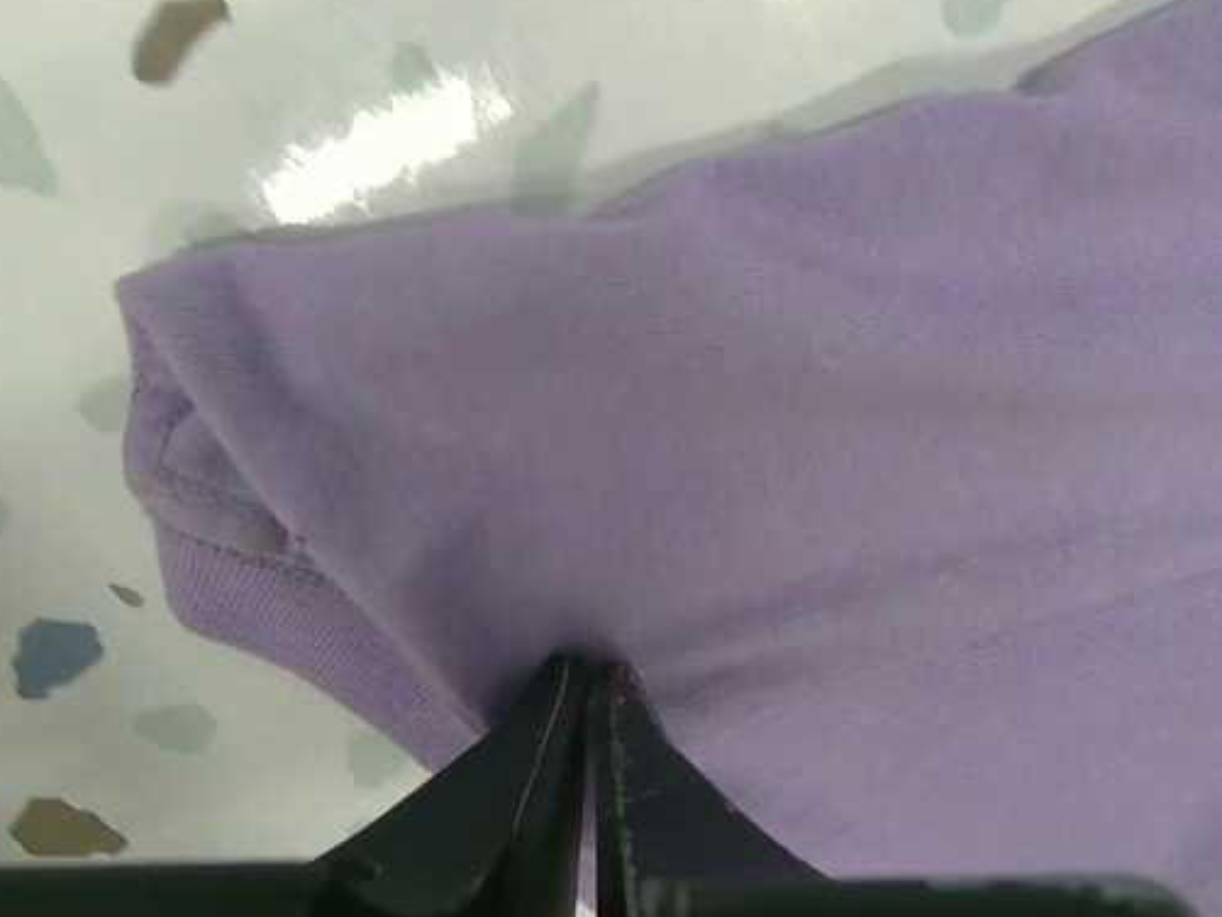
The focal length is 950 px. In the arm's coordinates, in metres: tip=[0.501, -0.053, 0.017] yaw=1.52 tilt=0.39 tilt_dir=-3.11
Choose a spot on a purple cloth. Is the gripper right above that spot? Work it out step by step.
Purple cloth: pixel (954, 437)
Where the gripper would land: (590, 669)
Gap right in the picture ≈ 0.050 m
Gap up in the picture ≈ 0.041 m
Picture right, in the arm's axes = (cos(yaw), sin(yaw)) = (cos(1.52), sin(1.52)) = (0.051, 0.999)
Picture up, in the arm's axes = (-sin(yaw), cos(yaw)) = (-0.999, 0.051)
Move = gap right · picture right + gap up · picture up = 0.050 · (0.051, 0.999) + 0.041 · (-0.999, 0.051) = (-0.038, 0.052) m
Goal = tip + move = (0.501, -0.053) + (-0.038, 0.052) = (0.463, -0.001) m
Length of the move = √((-0.038)² + 0.052²) = 0.064 m
Lined up (within 0.02 m)? 0.064 ≥ 0.02, so no
